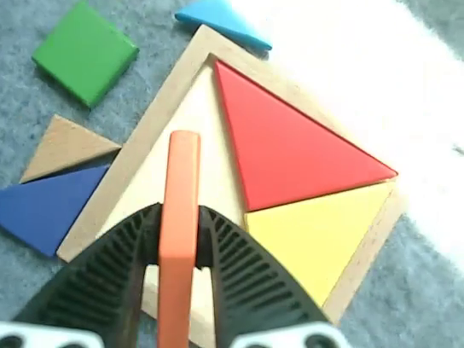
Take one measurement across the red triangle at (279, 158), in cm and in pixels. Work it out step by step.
Physical span ~ 4.9 cm
Edge pixels: (247, 210), (306, 116)
Span in the image = sqrt((306 - 247)**2 + (210 - 116)**2) = 111 px
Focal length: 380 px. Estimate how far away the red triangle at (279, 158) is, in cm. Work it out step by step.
Distance from the camera = focal length * physical span / span in the image = 380 * 4.9 / 111 = 16.8 cm
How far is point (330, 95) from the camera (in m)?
0.183
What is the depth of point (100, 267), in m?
0.093
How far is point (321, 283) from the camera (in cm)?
16.8
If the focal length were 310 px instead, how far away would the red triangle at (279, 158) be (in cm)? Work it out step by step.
Distance from the camera = focal length * physical span / span in the image = 310 * 4.9 / 111 = 13.7 cm
